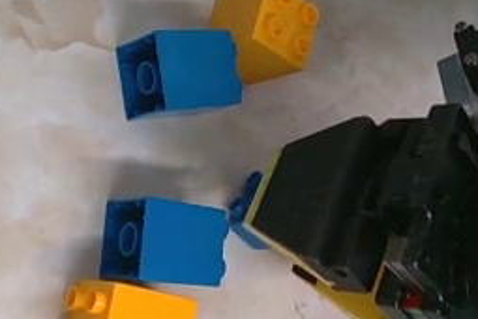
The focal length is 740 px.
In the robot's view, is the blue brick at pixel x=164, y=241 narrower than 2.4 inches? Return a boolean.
True
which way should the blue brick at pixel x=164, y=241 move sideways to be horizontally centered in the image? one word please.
Right
